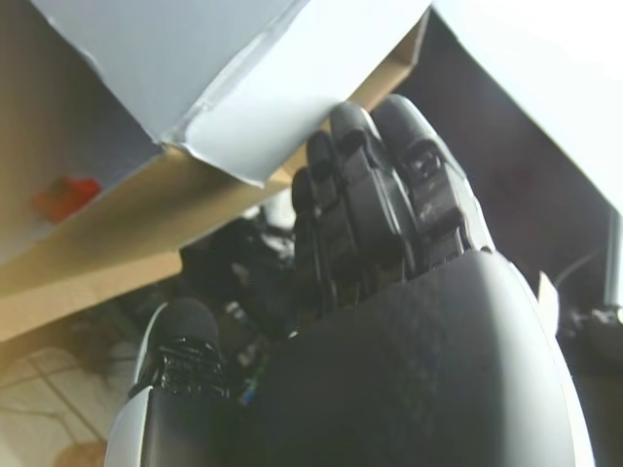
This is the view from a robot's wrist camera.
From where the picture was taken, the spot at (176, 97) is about 11.0 centimeters away.
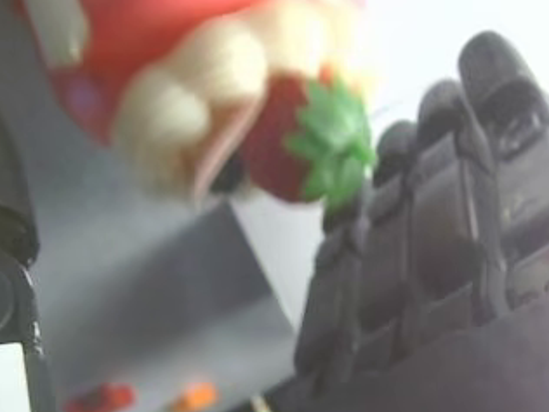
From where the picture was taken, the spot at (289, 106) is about 10.3 centimeters away.
